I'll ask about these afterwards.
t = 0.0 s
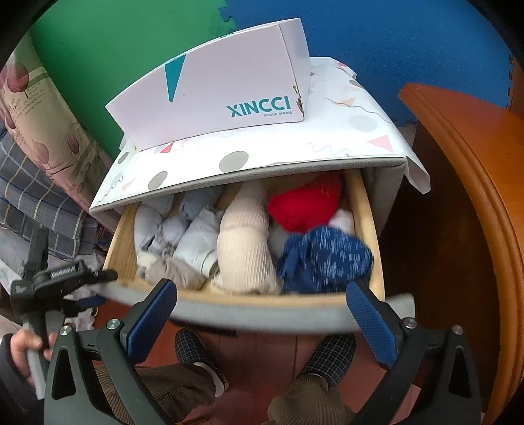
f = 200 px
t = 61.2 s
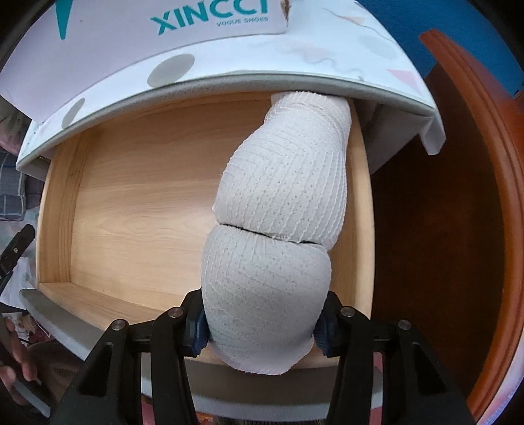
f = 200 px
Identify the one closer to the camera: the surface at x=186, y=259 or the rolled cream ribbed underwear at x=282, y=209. the rolled cream ribbed underwear at x=282, y=209
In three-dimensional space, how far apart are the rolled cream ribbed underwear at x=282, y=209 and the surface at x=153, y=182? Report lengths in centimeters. about 20.9 centimeters
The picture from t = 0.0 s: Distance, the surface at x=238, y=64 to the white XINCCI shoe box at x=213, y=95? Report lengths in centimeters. about 4.8 centimeters
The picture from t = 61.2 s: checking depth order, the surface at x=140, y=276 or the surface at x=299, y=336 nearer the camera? the surface at x=299, y=336
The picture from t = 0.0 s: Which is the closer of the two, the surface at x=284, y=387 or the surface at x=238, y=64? the surface at x=238, y=64
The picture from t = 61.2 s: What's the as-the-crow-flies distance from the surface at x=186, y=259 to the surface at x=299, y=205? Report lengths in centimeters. about 17.1 centimeters
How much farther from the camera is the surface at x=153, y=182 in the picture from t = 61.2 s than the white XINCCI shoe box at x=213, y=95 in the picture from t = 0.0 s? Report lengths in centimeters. 3.5 centimeters
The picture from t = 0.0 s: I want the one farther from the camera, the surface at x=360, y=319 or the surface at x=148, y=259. the surface at x=148, y=259
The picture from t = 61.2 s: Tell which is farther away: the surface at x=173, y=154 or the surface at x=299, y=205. the surface at x=173, y=154
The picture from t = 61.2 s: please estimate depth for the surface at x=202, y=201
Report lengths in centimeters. about 21.2 centimeters
